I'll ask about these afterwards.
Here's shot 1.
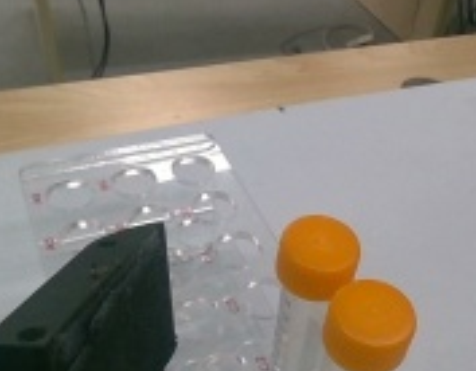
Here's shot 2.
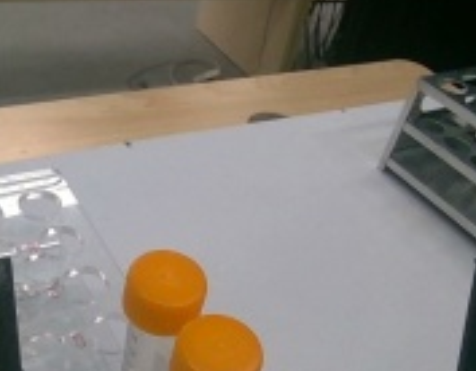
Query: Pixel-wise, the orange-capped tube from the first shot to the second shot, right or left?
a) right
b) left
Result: b
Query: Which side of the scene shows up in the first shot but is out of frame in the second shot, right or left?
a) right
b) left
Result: b
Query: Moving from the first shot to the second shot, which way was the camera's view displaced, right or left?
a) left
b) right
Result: b
